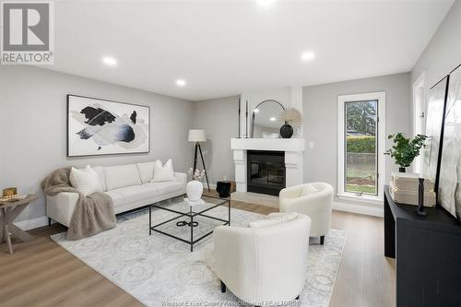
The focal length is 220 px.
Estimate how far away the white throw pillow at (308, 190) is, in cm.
301.4
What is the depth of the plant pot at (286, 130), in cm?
453.1
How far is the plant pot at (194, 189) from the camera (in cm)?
302.5
